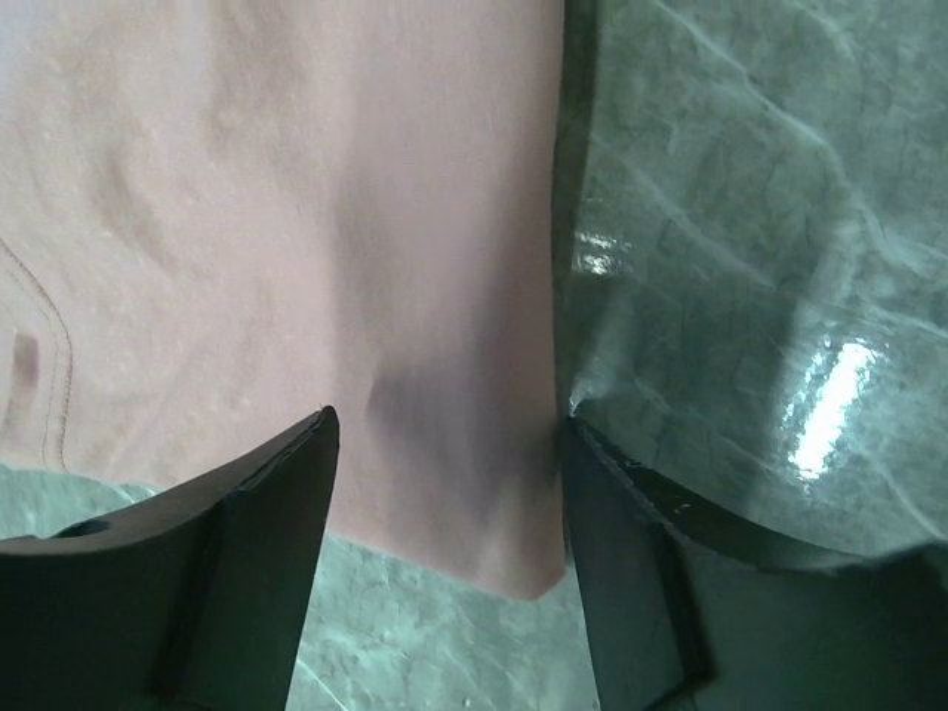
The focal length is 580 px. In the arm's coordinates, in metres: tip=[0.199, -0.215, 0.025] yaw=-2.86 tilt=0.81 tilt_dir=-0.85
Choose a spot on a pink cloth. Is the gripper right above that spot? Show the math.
Pink cloth: at (274, 208)
Spot straight below the gripper: (451, 426)
Error right in the picture ≈ -0.054 m
Error up in the picture ≈ 0.056 m
Picture right, in the arm's axes = (cos(yaw), sin(yaw)) = (cos(-2.86), sin(-2.86)) = (-0.961, -0.278)
Picture up, in the arm's axes = (-sin(yaw), cos(yaw)) = (0.278, -0.961)
Move = error right × picture right + error up × picture up = -0.054 × (-0.961, -0.278) + 0.056 × (0.278, -0.961) = (0.067, -0.039) m
Target = tip + move = (0.199, -0.215) + (0.067, -0.039) = (0.266, -0.254) m
Distance to move = √(0.067² + (-0.039)²) = 0.078 m
Lined up (within 0.02 m)? 0.078 ≥ 0.02, so no
